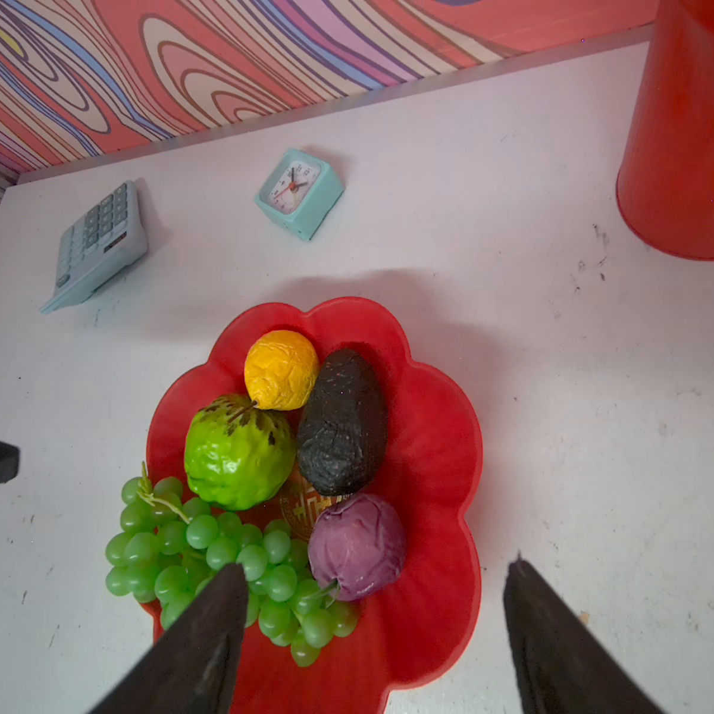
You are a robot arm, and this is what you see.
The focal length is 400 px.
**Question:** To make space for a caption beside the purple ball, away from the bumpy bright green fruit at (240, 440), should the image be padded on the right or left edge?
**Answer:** right

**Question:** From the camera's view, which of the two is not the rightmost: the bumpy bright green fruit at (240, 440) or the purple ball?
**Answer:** the bumpy bright green fruit

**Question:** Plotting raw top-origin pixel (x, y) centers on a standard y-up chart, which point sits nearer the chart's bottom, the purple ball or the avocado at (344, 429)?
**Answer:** the avocado

